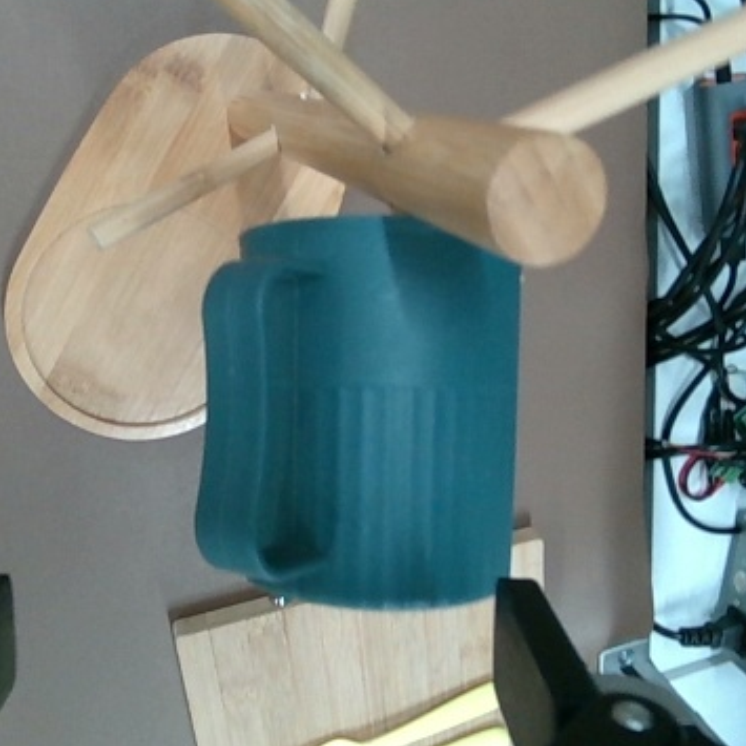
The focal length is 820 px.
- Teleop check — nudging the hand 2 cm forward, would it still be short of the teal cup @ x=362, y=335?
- yes
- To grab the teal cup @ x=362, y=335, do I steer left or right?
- right
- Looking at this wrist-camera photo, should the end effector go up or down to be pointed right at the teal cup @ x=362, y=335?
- up
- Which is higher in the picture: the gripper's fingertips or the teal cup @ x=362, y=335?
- the teal cup @ x=362, y=335
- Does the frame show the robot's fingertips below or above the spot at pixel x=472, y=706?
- above
